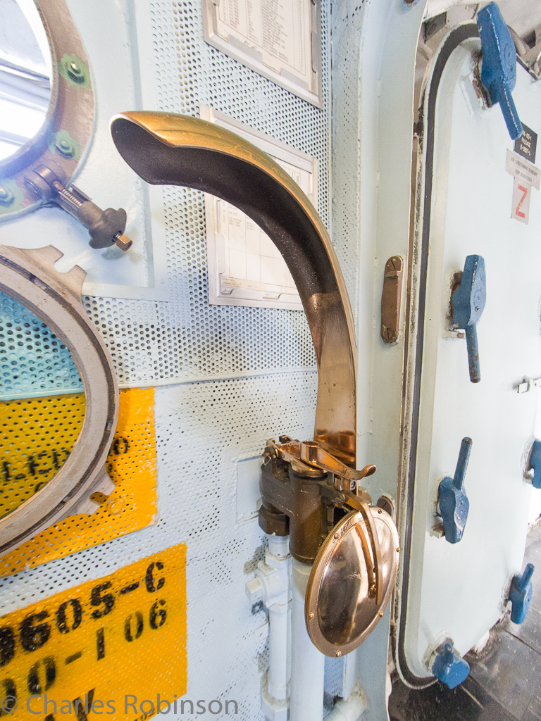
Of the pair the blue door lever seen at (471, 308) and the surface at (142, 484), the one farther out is the blue door lever seen at (471, 308).
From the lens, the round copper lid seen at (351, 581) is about 46.2 centimetres away.
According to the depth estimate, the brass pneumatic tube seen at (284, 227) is 44.6 centimetres from the camera.
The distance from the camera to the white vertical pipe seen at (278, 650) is 64.8 centimetres.
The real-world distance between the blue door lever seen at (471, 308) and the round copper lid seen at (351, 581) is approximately 49.3 centimetres.
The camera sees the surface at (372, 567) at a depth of 46.4 centimetres.
